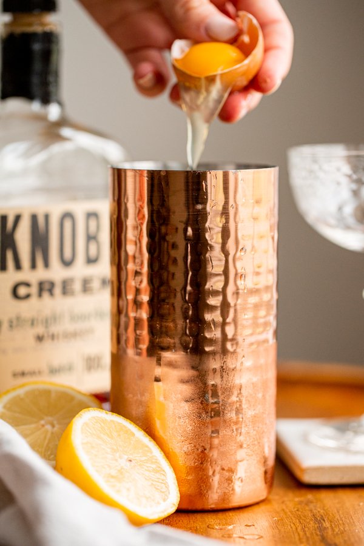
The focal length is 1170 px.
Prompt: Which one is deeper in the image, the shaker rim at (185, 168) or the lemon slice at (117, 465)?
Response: shaker rim

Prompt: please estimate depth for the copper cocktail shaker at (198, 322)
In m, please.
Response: 0.564

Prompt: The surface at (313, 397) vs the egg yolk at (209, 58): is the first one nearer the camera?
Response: no

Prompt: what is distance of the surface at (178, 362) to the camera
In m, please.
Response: 0.568

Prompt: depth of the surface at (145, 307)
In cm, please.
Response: 57.3

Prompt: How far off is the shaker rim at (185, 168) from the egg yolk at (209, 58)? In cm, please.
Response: 6.1

